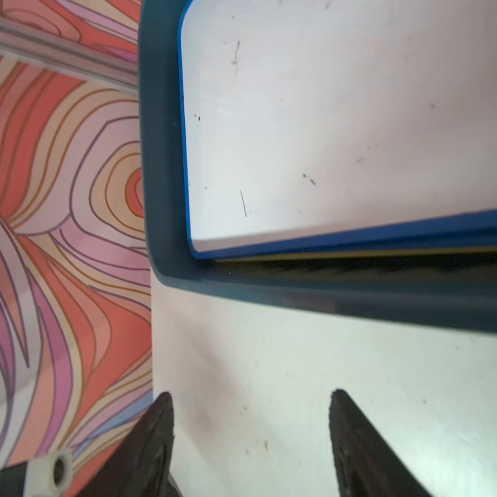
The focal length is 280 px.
1. What is the current distance between the fingertips and the blue-rimmed whiteboard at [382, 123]?
1) 5.6 centimeters
2) 11.7 centimeters
2)
